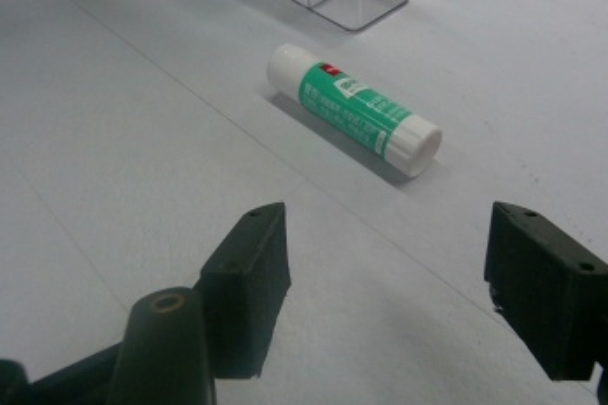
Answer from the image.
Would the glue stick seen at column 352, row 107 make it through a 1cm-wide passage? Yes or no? no
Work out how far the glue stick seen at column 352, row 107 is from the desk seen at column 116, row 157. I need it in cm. 12.3
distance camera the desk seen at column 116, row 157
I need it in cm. 19.2
